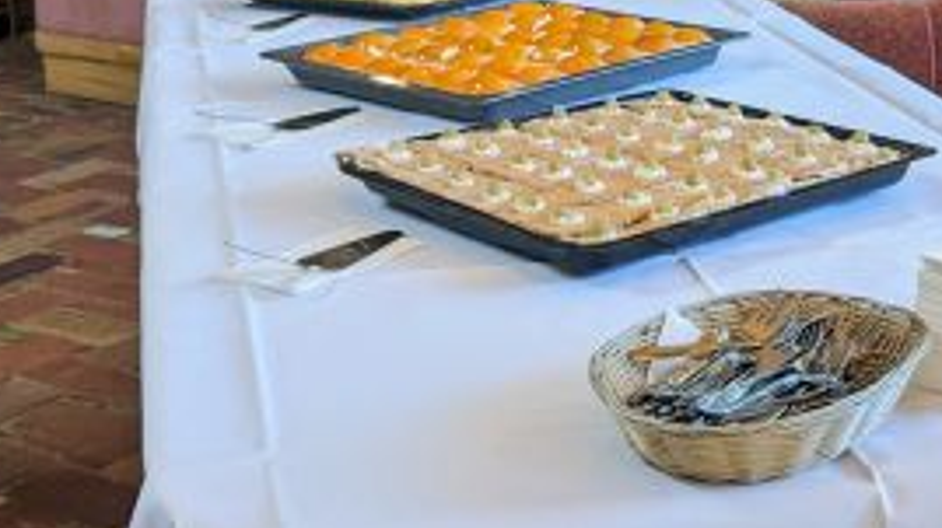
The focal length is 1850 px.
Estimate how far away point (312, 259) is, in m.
1.632
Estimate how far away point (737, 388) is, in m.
1.229
